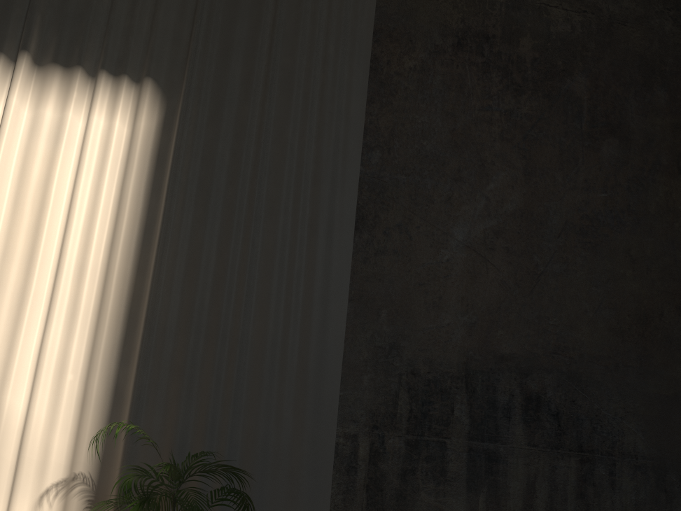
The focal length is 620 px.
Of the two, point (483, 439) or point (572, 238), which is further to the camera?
point (572, 238)

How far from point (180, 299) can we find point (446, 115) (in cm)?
310

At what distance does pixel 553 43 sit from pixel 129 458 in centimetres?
569

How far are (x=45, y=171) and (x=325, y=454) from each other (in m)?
3.26

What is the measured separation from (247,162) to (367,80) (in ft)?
4.66

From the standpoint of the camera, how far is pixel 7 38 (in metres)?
5.53

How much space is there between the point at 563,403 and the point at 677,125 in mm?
3236

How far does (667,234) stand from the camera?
609 centimetres

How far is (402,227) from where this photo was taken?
5.69 metres

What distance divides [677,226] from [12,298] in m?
6.06

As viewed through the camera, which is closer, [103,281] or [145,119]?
[103,281]

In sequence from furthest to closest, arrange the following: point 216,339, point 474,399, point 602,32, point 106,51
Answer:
point 602,32
point 106,51
point 474,399
point 216,339

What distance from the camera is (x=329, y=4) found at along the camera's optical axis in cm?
618

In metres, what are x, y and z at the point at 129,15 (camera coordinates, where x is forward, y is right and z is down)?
(5.81, -1.88, -2.12)

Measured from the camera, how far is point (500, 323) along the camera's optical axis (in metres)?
5.51

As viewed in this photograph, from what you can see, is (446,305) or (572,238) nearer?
(446,305)

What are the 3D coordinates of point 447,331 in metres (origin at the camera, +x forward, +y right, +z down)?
(5.42, 0.95, 0.67)

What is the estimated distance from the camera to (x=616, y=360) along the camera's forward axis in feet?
18.2

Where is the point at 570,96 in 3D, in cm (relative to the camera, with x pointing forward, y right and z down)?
(645, 231, -159)

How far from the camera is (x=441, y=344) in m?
5.37

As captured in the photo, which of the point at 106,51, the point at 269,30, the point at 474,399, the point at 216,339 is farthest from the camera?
the point at 269,30

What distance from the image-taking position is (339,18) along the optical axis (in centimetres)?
612

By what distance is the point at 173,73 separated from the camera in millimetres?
5702
